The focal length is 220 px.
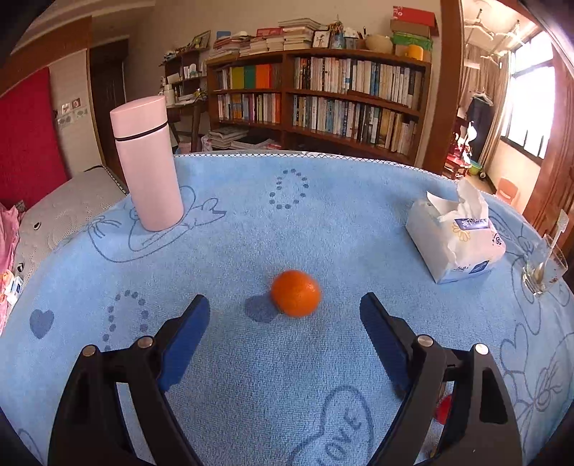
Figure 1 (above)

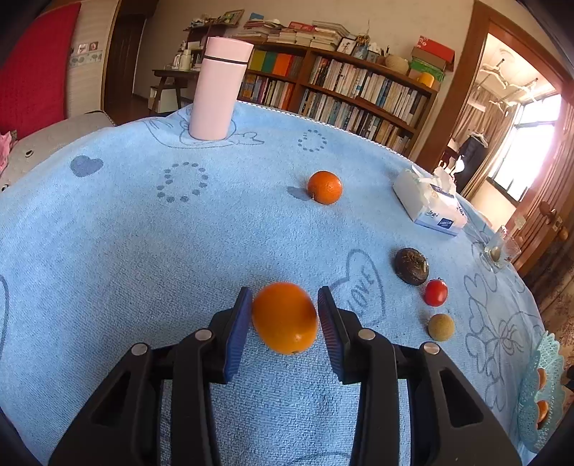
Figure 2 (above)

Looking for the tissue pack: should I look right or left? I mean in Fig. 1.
right
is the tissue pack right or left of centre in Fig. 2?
right
